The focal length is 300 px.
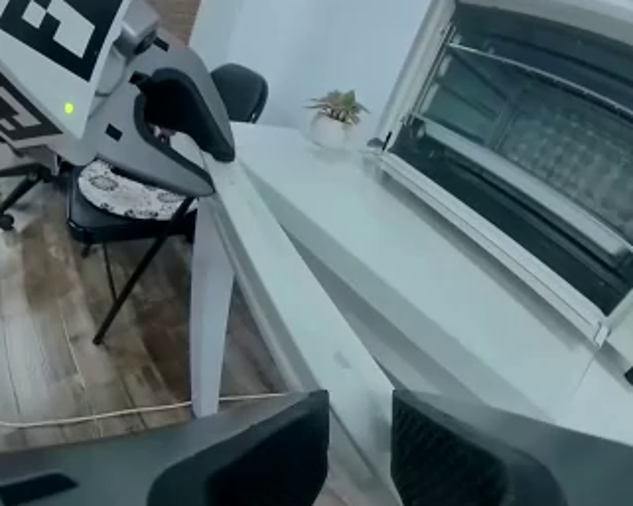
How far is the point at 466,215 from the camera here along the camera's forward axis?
0.281 m

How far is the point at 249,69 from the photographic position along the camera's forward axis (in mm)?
788

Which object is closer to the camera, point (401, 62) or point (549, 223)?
point (549, 223)

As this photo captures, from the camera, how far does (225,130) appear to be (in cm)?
22.7

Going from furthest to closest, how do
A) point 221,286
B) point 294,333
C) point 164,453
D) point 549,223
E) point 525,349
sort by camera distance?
point 221,286 → point 549,223 → point 525,349 → point 294,333 → point 164,453

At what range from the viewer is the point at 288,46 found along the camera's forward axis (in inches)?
38.89

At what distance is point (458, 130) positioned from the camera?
40.1cm

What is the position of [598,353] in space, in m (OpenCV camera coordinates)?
(0.234, 0.088, 0.178)

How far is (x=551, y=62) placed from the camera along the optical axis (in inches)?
9.30

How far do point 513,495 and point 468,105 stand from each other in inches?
18.49

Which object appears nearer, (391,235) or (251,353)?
(391,235)

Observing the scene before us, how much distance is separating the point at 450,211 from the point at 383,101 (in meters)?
0.632

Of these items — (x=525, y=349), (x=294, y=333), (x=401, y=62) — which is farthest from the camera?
(x=401, y=62)

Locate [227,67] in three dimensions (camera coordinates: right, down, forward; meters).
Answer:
(-0.290, -0.573, 0.842)

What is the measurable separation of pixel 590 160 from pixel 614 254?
0.600ft

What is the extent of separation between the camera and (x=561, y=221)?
219 millimetres

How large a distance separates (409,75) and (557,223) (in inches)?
9.59

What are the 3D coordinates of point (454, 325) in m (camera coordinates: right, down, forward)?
(0.090, 0.049, 0.180)

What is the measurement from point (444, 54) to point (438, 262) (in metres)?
0.270

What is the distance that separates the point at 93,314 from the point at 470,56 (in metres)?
1.214

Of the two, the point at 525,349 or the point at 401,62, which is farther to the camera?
the point at 401,62

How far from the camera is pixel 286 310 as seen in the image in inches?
5.74

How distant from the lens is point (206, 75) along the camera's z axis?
20.1cm
